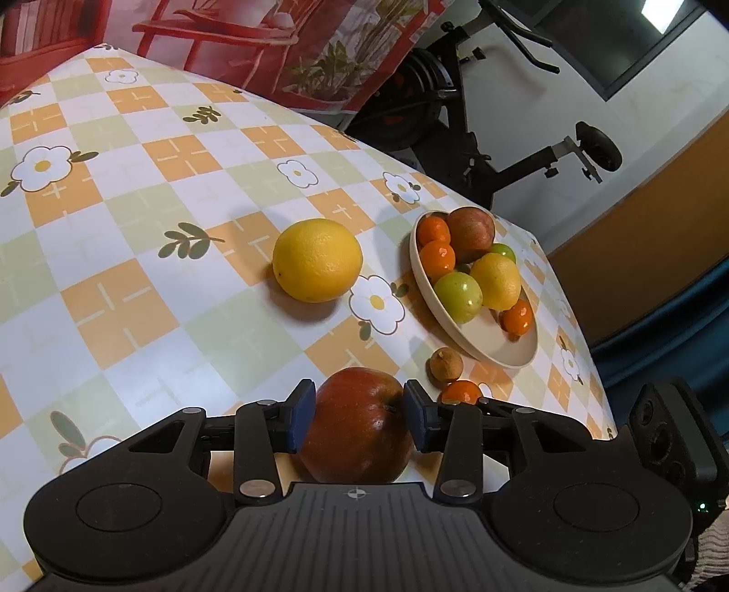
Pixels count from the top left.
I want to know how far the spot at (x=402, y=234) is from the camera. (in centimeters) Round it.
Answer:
35 cm.
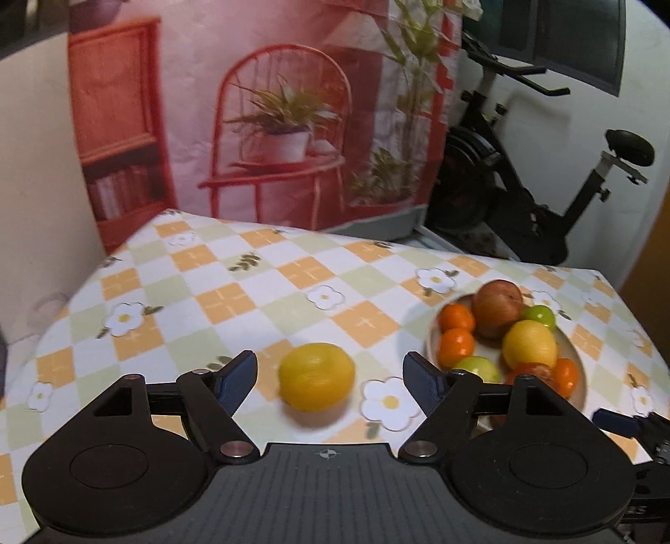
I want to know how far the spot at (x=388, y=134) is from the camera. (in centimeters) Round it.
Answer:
97 cm.
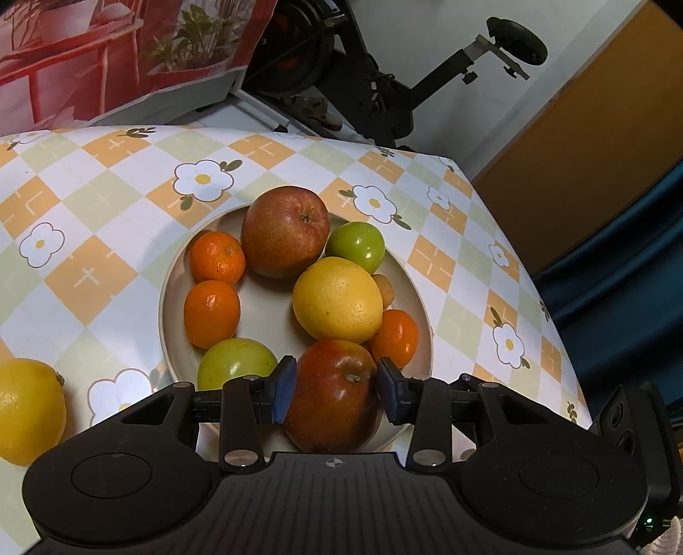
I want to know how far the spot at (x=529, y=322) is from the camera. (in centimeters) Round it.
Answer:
36 cm.
